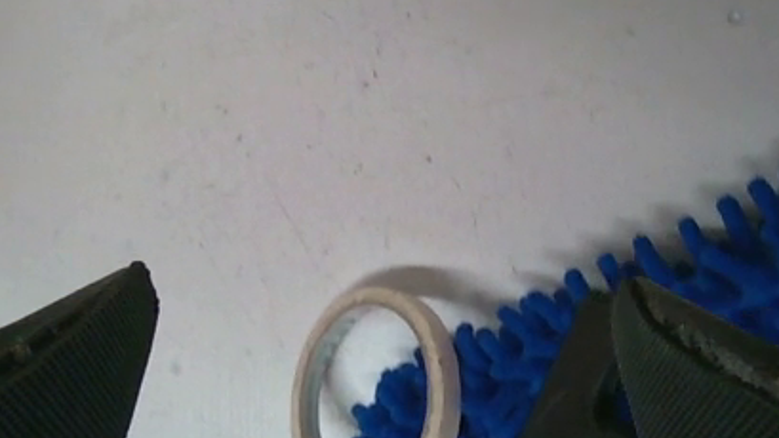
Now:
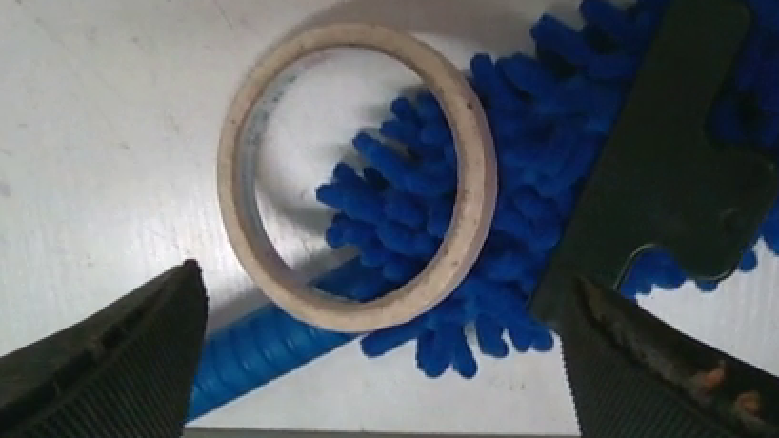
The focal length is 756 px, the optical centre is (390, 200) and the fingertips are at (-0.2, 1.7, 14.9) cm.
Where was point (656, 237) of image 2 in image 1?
out of view
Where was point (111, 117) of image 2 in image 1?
[243, 330]
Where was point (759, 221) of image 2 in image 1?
out of view
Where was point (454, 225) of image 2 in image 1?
out of view
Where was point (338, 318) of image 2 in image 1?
out of view
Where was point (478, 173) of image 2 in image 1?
[438, 415]
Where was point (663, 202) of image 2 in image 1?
out of view
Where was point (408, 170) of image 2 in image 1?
[396, 403]
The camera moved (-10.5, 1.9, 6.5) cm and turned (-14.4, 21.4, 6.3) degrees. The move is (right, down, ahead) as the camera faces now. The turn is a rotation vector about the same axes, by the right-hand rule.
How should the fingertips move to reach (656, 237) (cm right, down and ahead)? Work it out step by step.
Same point in image 1: out of view, so can't triangulate
Depth ≈ 19.7 cm
Right of the camera = (x − centre x) × depth ÷ focal length = (656 − 390) × 19.7 ÷ 756 = 6.9 cm
Down from the camera = (y − centre y) × depth ÷ focal length = (237 − 200) × 19.7 ÷ 756 = 1.0 cm
Offset = (right, down, depth) − fingertips = (6.9, 1.0, 19.7) − (-0.2, 1.7, 14.9) = (7.1, -0.7, 4.8) cm
If I closed now, would that point be between the fingertips? no
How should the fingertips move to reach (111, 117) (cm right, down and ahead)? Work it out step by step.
Same point in image 1: (243, 330)
Lens distortion: small
With the camera's turn undone = (243, 330) rotated by (14.4, -21.4, -6.3) degrees = (-78, 177)
Disparity in x = -78 − 111 = -189 px
Pixels from centre = -78 − 390 = -468 px
Depth = (focal length × move right − pixels from centre × move ahead) ÷ disparity = (756 × (-10.5) − (-468) × 6.5) ÷ (-189) = (-7938 − (-3042)) ÷ (-189) = -4896 ÷ (-189) = 25.9 cm
Right of the camera = (x − centre x) × depth ÷ focal length = (111 − 390) × 25.9 ÷ 756 = -9.6 cm
Down from the camera = (y − centre y) × depth ÷ focal length = (117 − 200) × 25.9 ÷ 756 = -2.8 cm
Offset = (right, down, depth) − fingertips = (-9.6, -2.8, 25.9) − (-0.2, 1.7, 14.9) = (-9.4, -4.5, 11.0) cm
If I closed now, would that point be between the fingertips? no
